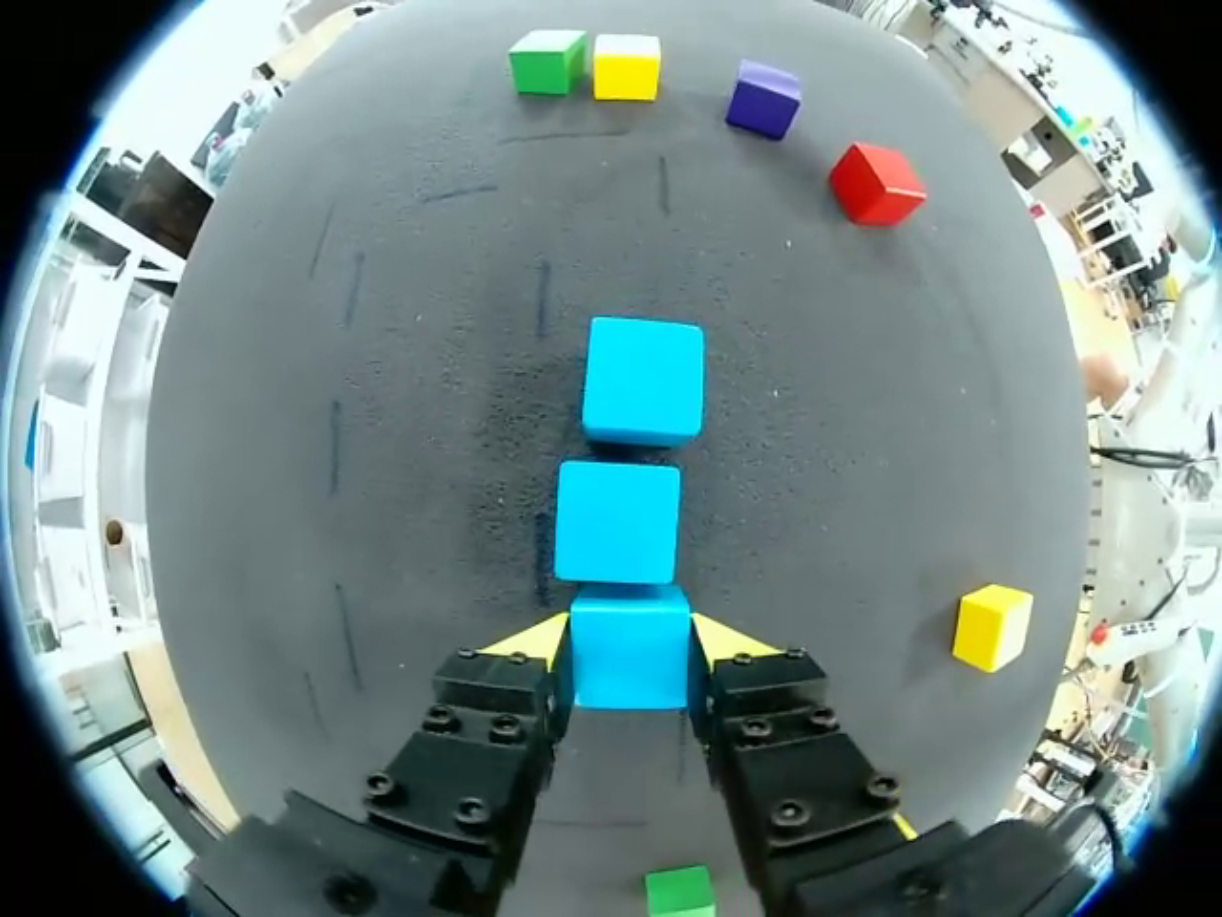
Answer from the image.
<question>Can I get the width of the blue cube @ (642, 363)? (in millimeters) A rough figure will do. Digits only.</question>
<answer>30</answer>
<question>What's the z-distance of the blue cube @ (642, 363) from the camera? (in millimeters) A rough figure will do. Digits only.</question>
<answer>100</answer>
